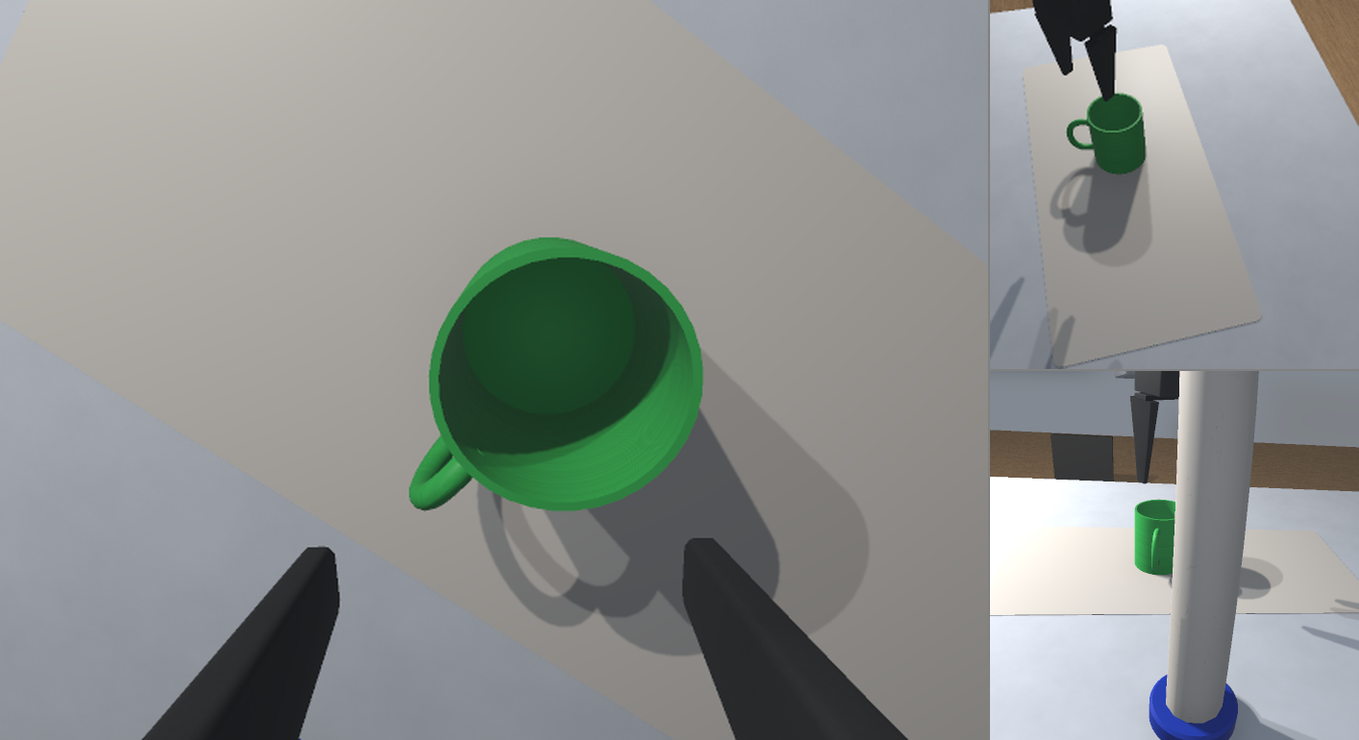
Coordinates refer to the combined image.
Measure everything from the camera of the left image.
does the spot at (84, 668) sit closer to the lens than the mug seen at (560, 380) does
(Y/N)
N
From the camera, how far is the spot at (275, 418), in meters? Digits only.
0.297
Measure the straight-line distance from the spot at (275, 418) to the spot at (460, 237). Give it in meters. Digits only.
0.123
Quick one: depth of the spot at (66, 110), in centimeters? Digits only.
26.7
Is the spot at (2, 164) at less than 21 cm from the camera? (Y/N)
N
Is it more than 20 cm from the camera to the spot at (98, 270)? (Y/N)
Y
